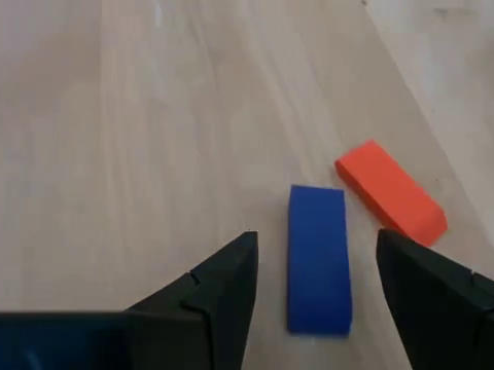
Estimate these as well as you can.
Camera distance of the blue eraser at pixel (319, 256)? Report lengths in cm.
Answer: 11.1
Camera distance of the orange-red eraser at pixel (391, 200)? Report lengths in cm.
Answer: 12.5
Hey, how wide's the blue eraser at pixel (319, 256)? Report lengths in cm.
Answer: 2.1
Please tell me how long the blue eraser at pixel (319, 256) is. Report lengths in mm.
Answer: 50
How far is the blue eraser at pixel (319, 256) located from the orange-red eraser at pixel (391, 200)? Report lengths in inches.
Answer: 1.4
